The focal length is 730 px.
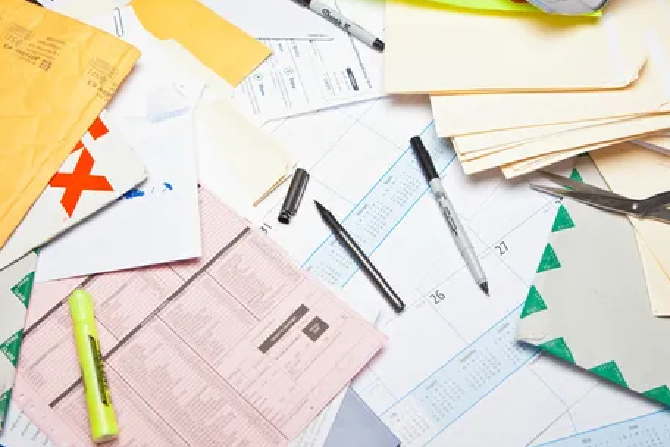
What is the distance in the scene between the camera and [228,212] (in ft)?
2.52

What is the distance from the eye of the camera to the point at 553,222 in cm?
76

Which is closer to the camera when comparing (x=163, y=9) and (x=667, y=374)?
(x=667, y=374)

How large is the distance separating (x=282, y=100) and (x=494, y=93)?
0.78 ft

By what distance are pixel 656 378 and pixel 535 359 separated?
11 cm

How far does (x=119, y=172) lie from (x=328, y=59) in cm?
28

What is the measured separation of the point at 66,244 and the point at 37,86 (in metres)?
0.19

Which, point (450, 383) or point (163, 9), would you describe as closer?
point (450, 383)

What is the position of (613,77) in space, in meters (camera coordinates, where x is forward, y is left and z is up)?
(0.76, -0.29, 0.15)

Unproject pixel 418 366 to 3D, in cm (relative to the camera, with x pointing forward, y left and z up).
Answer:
(70, -8, -14)

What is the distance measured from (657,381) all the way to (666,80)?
310 millimetres

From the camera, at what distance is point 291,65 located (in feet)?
2.82

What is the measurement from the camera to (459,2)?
829 millimetres

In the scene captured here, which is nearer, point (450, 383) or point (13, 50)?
point (450, 383)

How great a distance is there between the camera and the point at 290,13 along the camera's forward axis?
893mm

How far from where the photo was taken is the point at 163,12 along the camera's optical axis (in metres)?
0.88

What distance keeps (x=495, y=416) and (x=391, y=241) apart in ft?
0.66

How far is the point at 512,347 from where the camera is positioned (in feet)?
2.33

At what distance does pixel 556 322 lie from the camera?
0.70 m

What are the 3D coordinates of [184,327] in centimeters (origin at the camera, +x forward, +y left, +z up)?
(71, 15, -10)

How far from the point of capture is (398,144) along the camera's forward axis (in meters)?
0.81
